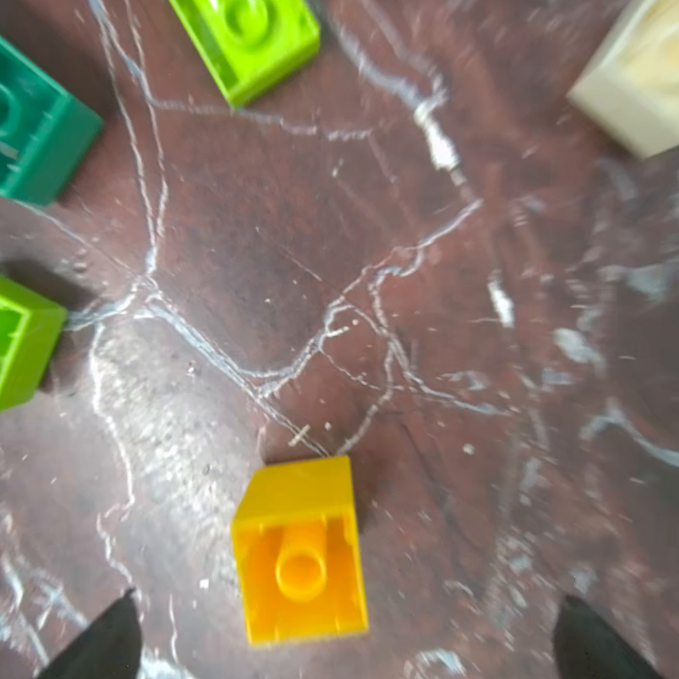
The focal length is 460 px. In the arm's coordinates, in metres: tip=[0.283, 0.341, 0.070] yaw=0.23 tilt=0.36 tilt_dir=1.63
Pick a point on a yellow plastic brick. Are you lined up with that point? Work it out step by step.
Yellow plastic brick: pixel (294, 522)
Spot straight below the gripper: (341, 553)
Offset right in the image ≈ -0.013 m
Offset up in the image ≈ 0.007 m
Image right, in the arm's axes = (cos(yaw), sin(yaw)) = (cos(0.23), sin(0.23)) = (0.974, 0.228)
Image up, in the arm's axes = (-sin(yaw), cos(yaw)) = (-0.228, 0.974)
Move = offset right × image right + offset up × image up = -0.013 × (0.974, 0.228) + 0.007 × (-0.228, 0.974) = (-0.014, 0.004) m
New position = tip + move = (0.283, 0.341) + (-0.014, 0.004) = (0.269, 0.345) m
Distance to move = √((-0.014)² + 0.004²) = 0.015 m
Lined up (within 0.02 m)? 0.015 < 0.02, so yes
